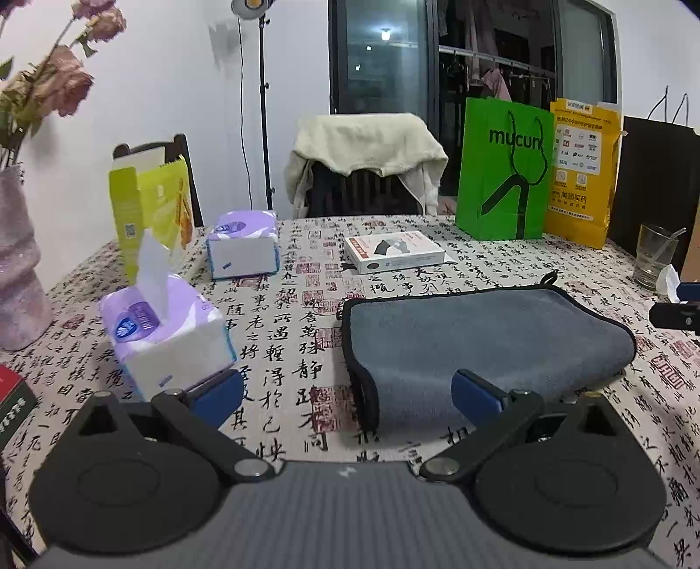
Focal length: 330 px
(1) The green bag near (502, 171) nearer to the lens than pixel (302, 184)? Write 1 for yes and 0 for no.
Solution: 1
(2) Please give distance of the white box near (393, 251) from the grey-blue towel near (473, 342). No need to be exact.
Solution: 20 centimetres
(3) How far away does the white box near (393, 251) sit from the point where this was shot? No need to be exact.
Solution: 46 centimetres
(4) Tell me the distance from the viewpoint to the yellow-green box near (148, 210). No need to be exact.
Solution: 36 centimetres
